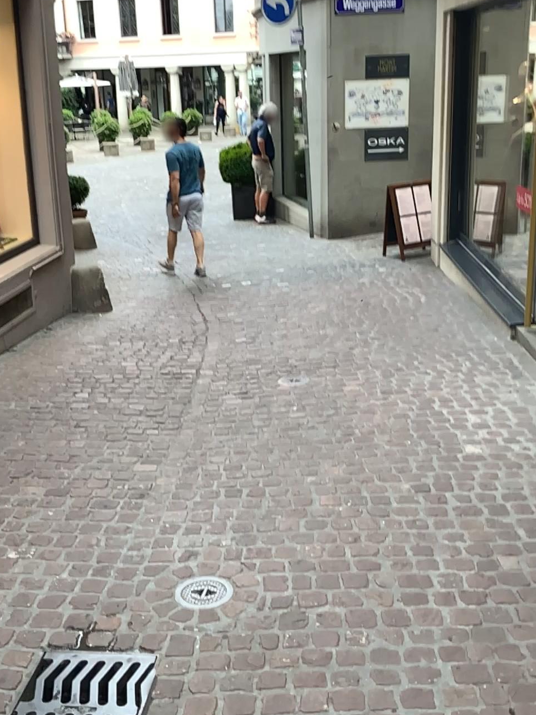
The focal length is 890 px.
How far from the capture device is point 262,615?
9.61 ft

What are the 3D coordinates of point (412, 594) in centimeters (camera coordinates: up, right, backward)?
(-78, 48, -299)

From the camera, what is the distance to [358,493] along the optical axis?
3.78m

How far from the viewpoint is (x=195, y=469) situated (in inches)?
162

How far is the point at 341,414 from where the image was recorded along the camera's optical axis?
4724 mm

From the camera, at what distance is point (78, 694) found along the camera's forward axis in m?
2.58

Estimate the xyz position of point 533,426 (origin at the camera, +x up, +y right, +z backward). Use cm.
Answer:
(-34, 130, -439)

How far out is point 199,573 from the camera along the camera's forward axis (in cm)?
321

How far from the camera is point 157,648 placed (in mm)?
2782

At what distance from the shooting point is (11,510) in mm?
3688

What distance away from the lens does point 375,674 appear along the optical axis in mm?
2599
